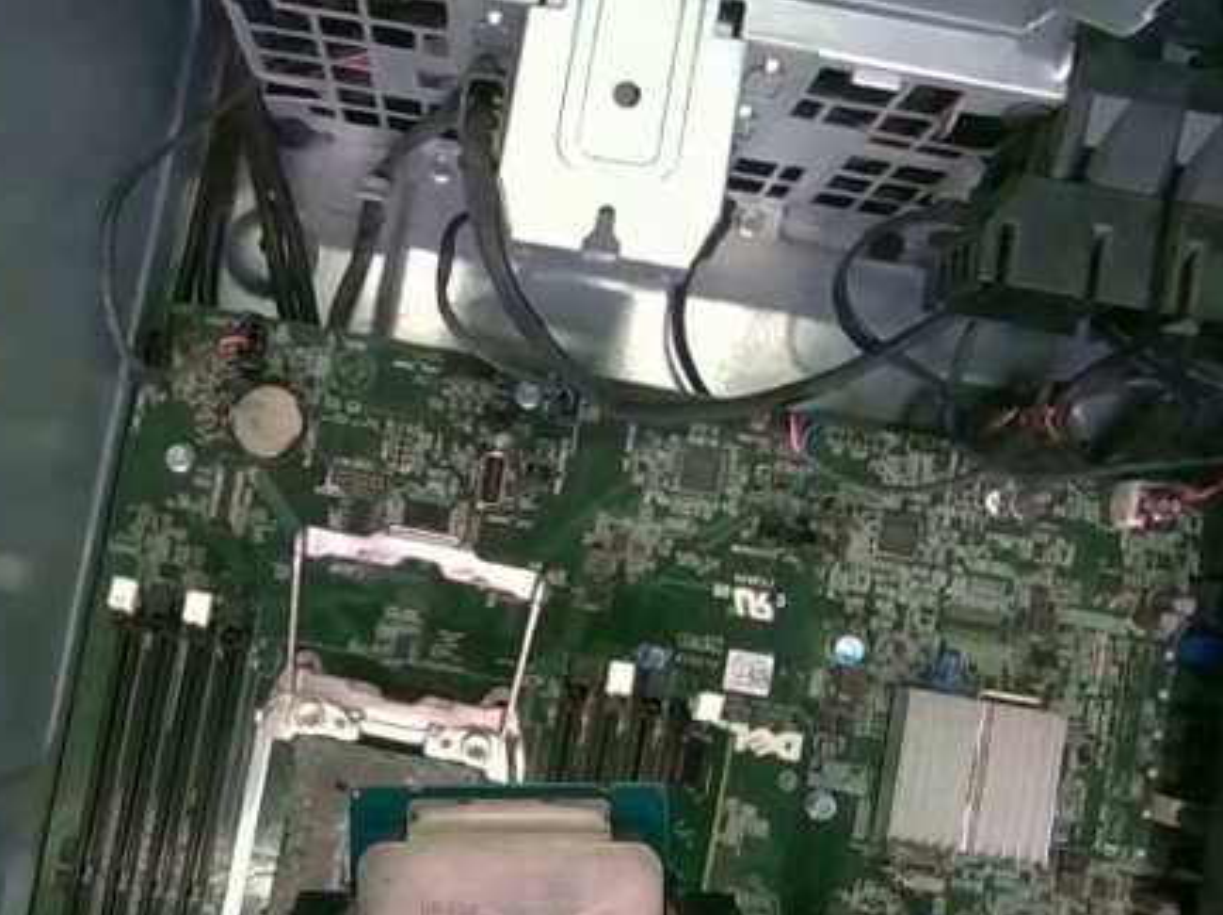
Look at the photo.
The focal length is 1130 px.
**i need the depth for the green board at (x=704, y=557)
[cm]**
about 31.5 centimetres

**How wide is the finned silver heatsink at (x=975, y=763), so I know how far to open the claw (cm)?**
about 4.8 centimetres

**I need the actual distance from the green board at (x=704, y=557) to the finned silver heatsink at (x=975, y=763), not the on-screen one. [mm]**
about 91 millimetres

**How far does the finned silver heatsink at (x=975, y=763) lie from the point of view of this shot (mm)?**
about 301 millimetres

